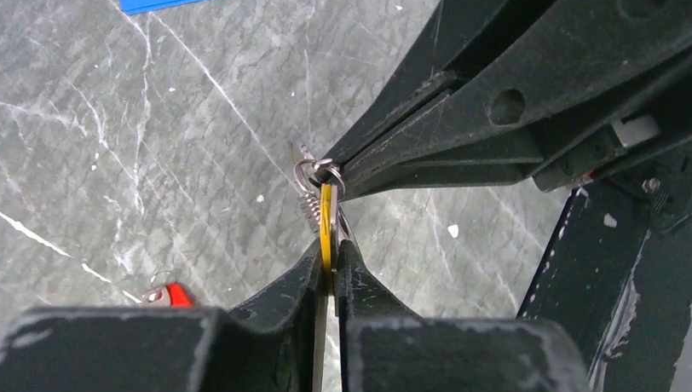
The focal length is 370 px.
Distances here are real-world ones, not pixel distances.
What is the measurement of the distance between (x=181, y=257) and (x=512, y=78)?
27.8 cm

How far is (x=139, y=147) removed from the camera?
0.315 m

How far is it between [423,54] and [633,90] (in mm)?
50

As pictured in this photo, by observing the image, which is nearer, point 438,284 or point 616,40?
point 616,40

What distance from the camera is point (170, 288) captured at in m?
0.281

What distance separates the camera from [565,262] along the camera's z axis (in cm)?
29.0

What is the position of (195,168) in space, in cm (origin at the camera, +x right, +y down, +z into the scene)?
(-12.6, -2.3, 31.0)

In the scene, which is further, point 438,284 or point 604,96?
point 438,284

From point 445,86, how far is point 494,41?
0.054 ft

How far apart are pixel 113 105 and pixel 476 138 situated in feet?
1.108

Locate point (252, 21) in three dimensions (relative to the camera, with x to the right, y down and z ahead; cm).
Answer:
(-8.7, -16.3, 34.7)

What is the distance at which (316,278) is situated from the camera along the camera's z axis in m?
0.103

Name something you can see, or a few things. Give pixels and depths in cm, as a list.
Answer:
- orange-yellow key tag (326, 218): 11.5 cm

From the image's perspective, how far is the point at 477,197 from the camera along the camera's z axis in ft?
0.999

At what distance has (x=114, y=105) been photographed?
32.5cm

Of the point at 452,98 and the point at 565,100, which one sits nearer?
the point at 565,100

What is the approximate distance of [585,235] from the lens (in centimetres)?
29.5

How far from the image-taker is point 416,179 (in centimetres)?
14.1
